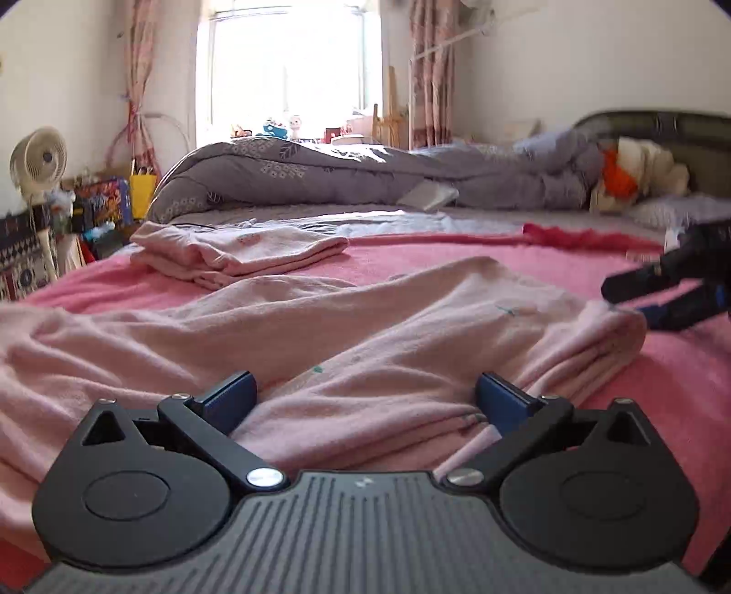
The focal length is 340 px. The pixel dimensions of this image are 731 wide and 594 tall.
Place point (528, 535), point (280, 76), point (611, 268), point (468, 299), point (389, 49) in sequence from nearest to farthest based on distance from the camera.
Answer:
point (528, 535) → point (468, 299) → point (611, 268) → point (389, 49) → point (280, 76)

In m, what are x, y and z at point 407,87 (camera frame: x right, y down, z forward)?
(0.303, -1.591, 2.237)

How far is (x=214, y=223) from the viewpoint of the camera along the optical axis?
2.479 feet

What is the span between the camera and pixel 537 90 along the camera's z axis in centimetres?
167.7

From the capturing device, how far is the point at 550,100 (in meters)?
1.60

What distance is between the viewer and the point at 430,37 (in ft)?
6.50

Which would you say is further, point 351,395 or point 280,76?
point 280,76

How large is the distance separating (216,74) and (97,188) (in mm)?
1779

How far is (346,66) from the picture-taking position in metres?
2.67

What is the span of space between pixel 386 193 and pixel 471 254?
628 millimetres

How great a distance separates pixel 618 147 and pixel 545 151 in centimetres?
42.7

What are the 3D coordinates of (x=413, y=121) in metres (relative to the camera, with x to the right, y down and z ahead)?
(0.321, -1.230, 2.158)

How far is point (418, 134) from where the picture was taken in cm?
220.4

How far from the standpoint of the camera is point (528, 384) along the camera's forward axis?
142 mm

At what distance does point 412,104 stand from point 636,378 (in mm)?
2453

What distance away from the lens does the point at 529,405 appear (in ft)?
0.31

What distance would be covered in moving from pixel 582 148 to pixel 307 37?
270.7cm

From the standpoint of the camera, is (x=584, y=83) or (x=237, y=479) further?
(x=584, y=83)

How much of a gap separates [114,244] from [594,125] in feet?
8.69

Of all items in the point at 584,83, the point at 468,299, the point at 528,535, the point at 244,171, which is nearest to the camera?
the point at 528,535

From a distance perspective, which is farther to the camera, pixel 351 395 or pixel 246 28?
pixel 246 28

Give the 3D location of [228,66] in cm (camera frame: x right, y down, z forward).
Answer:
(-128.3, -212.8, 243.5)

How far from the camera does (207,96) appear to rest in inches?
96.28
